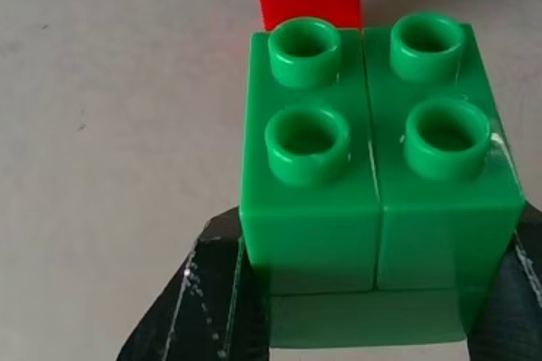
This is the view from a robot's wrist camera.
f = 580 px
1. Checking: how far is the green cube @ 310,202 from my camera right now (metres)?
0.069 metres
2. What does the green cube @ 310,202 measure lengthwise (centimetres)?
3.7 centimetres
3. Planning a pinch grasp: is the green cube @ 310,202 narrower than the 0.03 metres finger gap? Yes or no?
yes
